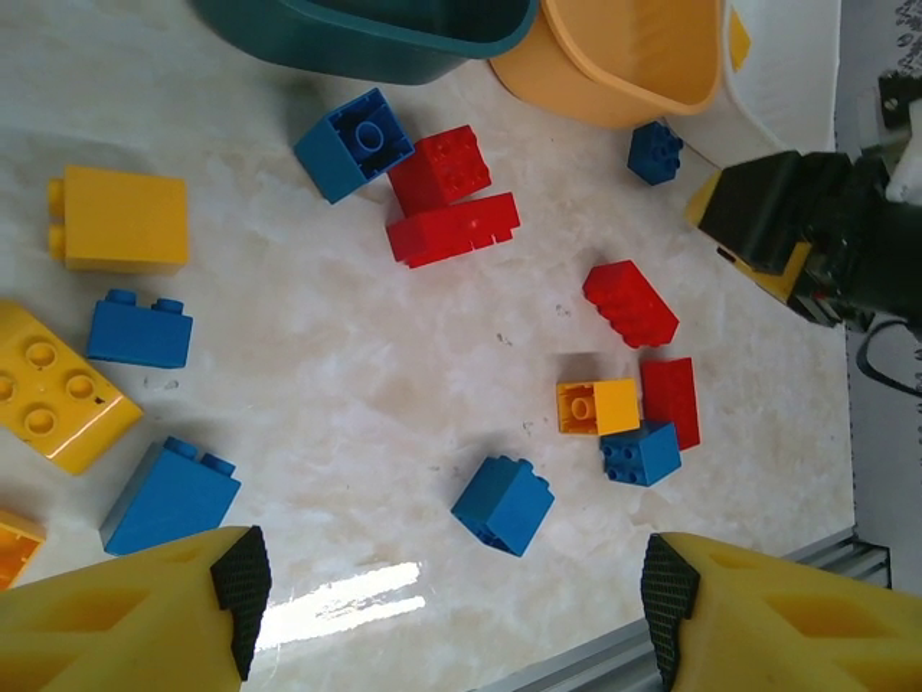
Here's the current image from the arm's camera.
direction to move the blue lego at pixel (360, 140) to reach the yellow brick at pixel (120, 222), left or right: left
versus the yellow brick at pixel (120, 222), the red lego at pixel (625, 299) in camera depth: farther
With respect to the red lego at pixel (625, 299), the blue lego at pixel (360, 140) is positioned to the left in the frame.
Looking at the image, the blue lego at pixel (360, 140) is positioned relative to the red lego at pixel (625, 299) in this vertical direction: up.
